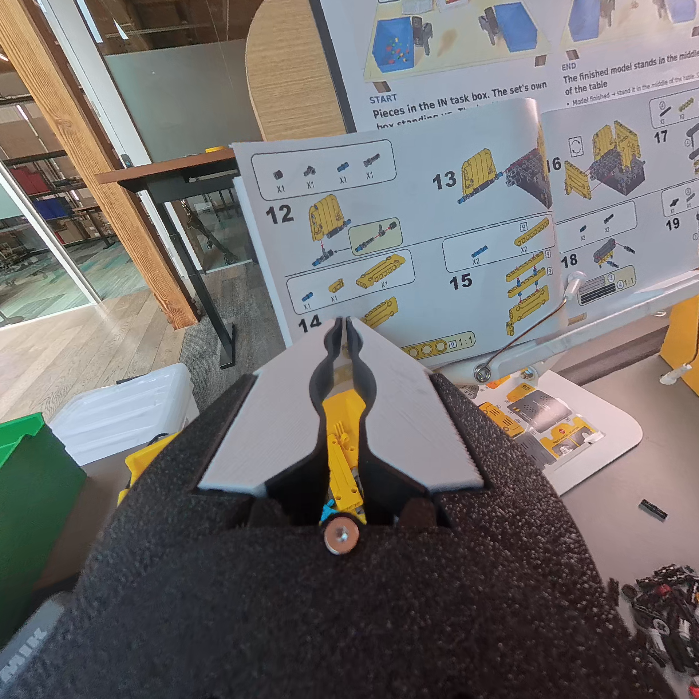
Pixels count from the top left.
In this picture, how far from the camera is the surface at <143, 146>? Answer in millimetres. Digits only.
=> 2671
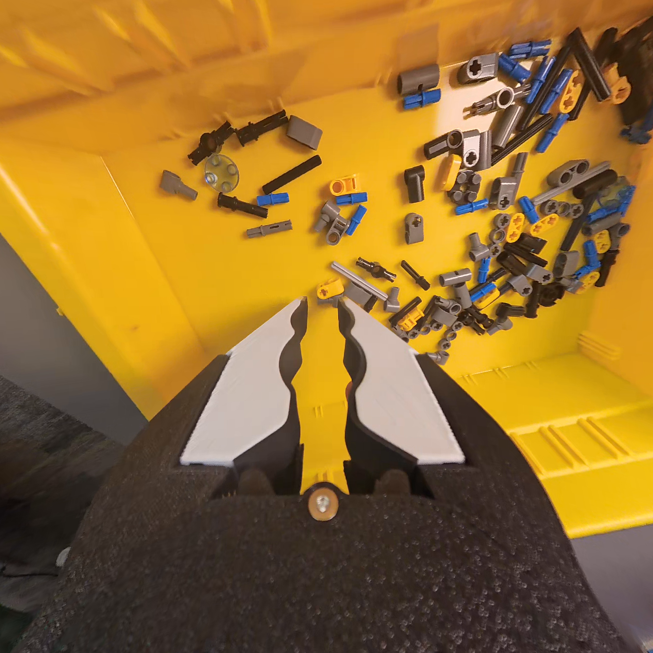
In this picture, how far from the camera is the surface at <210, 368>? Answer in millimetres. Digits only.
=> 88
